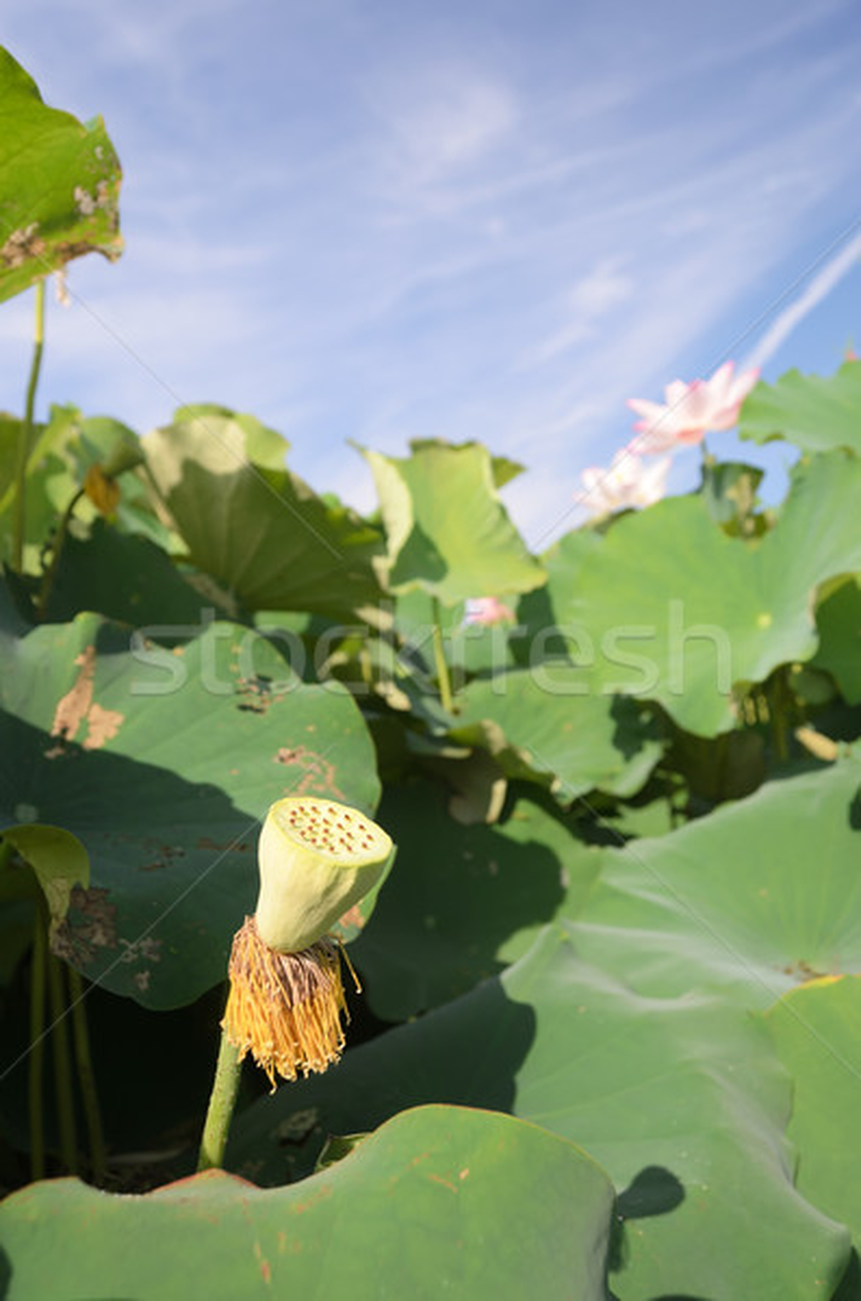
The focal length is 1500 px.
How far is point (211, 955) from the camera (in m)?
1.073
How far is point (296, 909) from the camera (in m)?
0.742
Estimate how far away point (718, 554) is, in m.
1.951
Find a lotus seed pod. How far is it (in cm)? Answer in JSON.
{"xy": [315, 868], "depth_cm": 72.4}
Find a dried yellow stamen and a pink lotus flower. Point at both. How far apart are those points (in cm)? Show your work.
Dried yellow stamen: pixel (285, 1005), depth ≈ 76.5 cm
Pink lotus flower: pixel (690, 410), depth ≈ 210.2 cm
Difference across the image ≈ 67.7 cm
Depth difference = 210.2 - 76.5 = 133.7 cm
Distance = √(difference across the image² + depth difference²) = √(67.7² + 133.7²) = 149.9 cm
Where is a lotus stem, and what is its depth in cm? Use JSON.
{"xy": [27, 428], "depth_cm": 142.3}
